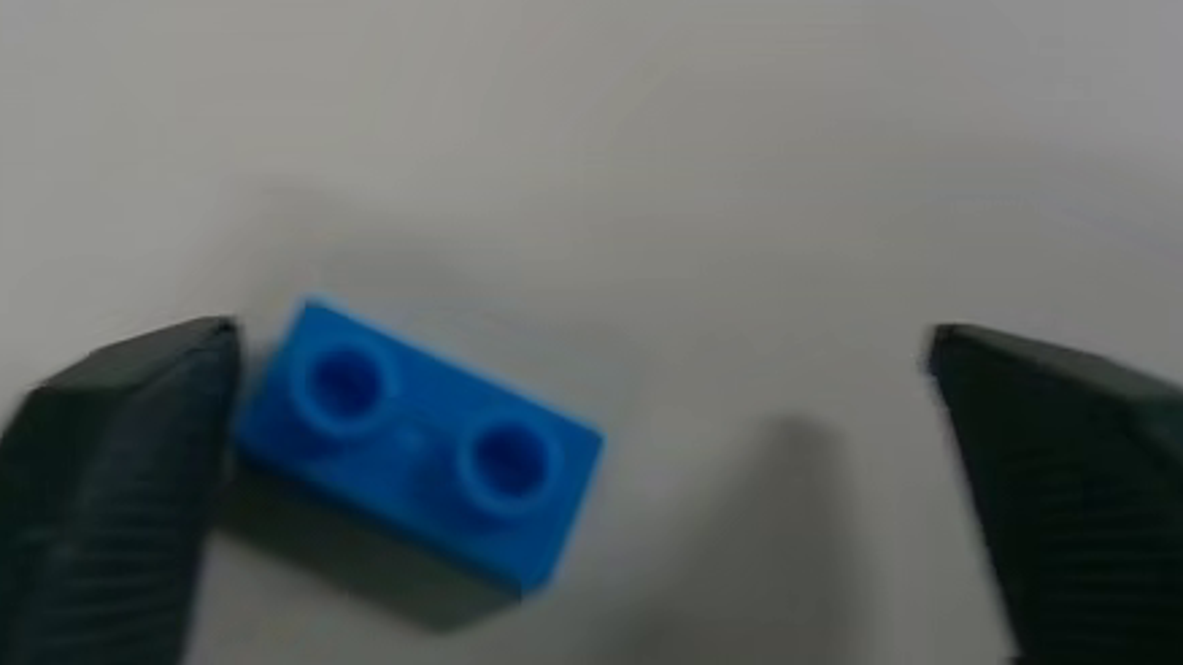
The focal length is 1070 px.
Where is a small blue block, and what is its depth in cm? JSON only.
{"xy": [368, 420], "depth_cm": 9.4}
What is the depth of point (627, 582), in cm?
10.2
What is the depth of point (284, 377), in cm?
9.6
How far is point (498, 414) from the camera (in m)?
0.096
